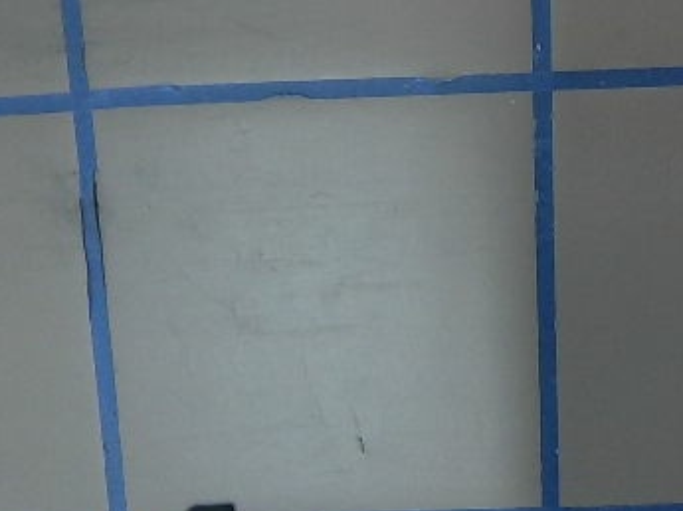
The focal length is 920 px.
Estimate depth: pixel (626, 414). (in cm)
about 49.0 centimeters
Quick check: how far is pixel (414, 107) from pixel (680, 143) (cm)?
about 13.9 centimeters
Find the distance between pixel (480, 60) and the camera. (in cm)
about 46.1 centimeters
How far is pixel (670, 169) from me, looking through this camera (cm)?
about 46.0 centimeters
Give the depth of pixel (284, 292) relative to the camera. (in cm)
about 50.0 centimeters
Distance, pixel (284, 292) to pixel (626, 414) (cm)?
about 19.7 centimeters
